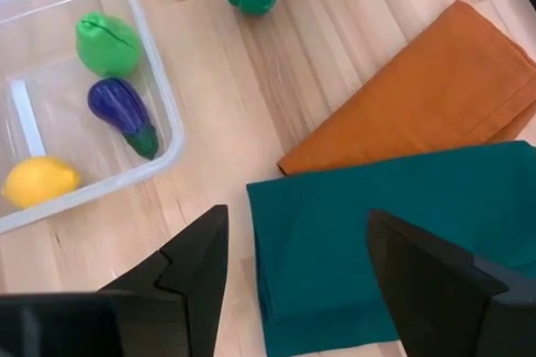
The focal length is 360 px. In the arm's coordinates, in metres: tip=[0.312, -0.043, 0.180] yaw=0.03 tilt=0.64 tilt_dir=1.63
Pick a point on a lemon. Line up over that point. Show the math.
Lemon: pixel (42, 179)
Where the gripper would land: (279, 248)
Error right in the picture ≈ -0.171 m
Error up in the picture ≈ 0.047 m
Picture right, in the arm's axes = (cos(yaw), sin(yaw)) = (cos(0.03), sin(0.03)) = (1.000, 0.030)
Picture up, in the arm's axes = (-sin(yaw), cos(yaw)) = (-0.030, 1.000)
Move = error right × picture right + error up × picture up = -0.171 × (1.000, 0.030) + 0.047 × (-0.030, 1.000) = (-0.172, 0.042) m
Goal = tip + move = (0.312, -0.043) + (-0.172, 0.042) = (0.140, -0.001) m
Length of the move = √((-0.172)² + 0.042²) = 0.177 m
Lined up before the move (within 0.02 m)? 0.177 ≥ 0.02, so no
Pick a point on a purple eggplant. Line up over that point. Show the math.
Purple eggplant: pixel (115, 103)
Where the gripper would land: (279, 248)
Error right in the picture ≈ -0.127 m
Error up in the picture ≈ 0.109 m
Picture right, in the arm's axes = (cos(yaw), sin(yaw)) = (cos(0.03), sin(0.03)) = (1.000, 0.030)
Picture up, in the arm's axes = (-sin(yaw), cos(yaw)) = (-0.030, 1.000)
Move = error right × picture right + error up × picture up = -0.127 × (1.000, 0.030) + 0.109 × (-0.030, 1.000) = (-0.130, 0.105) m
Goal = tip + move = (0.312, -0.043) + (-0.130, 0.105) = (0.182, 0.062) m
Length of the move = √((-0.130)² + 0.105²) = 0.167 m
Lined up before the move (within 0.02 m)? 0.167 ≥ 0.02, so no
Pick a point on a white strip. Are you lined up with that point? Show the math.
White strip: pixel (20, 98)
Where the gripper would land: (279, 248)
Error right in the picture ≈ -0.226 m
Error up in the picture ≈ 0.128 m
Picture right, in the arm's axes = (cos(yaw), sin(yaw)) = (cos(0.03), sin(0.03)) = (1.000, 0.030)
Picture up, in the arm's axes = (-sin(yaw), cos(yaw)) = (-0.030, 1.000)
Move = error right × picture right + error up × picture up = -0.226 × (1.000, 0.030) + 0.128 × (-0.030, 1.000) = (-0.230, 0.121) m
Goal = tip + move = (0.312, -0.043) + (-0.230, 0.121) = (0.082, 0.078) m
Length of the move = √((-0.230)² + 0.121²) = 0.260 m
Lined up (within 0.02 m)? 0.260 ≥ 0.02, so no
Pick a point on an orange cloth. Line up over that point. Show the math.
Orange cloth: pixel (457, 93)
Where the gripper would land: (279, 248)
Error right in the picture ≈ 0.156 m
Error up in the picture ≈ 0.131 m
Picture right, in the arm's axes = (cos(yaw), sin(yaw)) = (cos(0.03), sin(0.03)) = (1.000, 0.030)
Picture up, in the arm's axes = (-sin(yaw), cos(yaw)) = (-0.030, 1.000)
Move = error right × picture right + error up × picture up = 0.156 × (1.000, 0.030) + 0.131 × (-0.030, 1.000) = (0.152, 0.136) m
Goal = tip + move = (0.312, -0.043) + (0.152, 0.136) = (0.464, 0.093) m
Length of the move = √(0.152² + 0.136²) = 0.204 m
Lined up before the move (within 0.02 m)? 0.204 ≥ 0.02, so no
